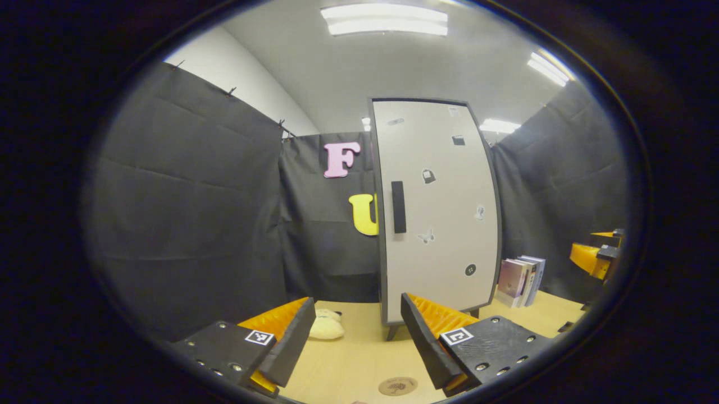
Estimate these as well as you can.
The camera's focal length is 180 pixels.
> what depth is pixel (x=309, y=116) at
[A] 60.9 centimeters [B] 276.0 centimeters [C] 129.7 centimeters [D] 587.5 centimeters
B
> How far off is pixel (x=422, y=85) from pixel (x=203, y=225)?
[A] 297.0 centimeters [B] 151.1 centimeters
A
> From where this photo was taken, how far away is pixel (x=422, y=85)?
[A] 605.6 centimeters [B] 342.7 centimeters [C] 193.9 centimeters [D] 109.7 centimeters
C
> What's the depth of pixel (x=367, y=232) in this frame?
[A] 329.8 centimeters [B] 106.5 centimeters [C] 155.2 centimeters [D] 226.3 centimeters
B
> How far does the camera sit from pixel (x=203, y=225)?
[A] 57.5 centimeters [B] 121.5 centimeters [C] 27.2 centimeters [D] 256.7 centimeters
A
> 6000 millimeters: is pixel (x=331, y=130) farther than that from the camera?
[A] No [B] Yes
A
